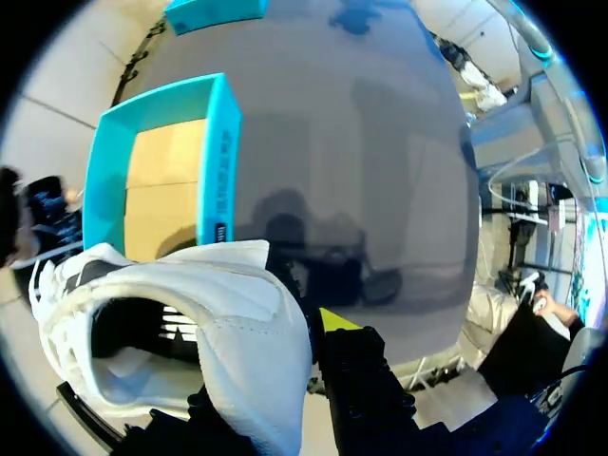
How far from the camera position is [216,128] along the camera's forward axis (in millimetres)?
237

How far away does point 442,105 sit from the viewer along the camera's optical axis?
0.384 metres

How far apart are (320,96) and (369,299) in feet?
1.483

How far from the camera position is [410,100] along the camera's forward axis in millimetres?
377

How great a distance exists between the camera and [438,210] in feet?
1.304

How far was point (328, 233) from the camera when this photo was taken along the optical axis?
38.1 centimetres

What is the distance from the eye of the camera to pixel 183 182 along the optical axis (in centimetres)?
34.8

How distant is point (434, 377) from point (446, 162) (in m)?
2.017

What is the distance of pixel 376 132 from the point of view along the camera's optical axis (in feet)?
1.236

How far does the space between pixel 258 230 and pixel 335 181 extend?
0.174m

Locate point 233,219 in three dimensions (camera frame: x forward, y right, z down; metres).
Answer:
(0.364, -0.130, -0.024)

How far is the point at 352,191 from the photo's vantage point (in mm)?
380

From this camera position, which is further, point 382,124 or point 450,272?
point 450,272

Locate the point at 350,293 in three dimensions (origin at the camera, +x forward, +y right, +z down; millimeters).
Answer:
(391, 98, 124)

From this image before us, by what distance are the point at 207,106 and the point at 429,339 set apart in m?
0.770

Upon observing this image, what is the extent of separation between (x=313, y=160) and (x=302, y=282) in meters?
0.239

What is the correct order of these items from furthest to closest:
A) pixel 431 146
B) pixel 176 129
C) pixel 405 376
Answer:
pixel 405 376, pixel 431 146, pixel 176 129

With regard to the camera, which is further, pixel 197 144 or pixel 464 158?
pixel 464 158

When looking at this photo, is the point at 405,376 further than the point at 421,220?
Yes

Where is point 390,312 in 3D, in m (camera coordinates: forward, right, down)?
(0.402, 0.202, 0.181)

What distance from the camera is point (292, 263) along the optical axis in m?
0.379

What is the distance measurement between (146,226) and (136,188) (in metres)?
0.097

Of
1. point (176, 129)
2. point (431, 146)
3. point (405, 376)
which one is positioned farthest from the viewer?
point (405, 376)
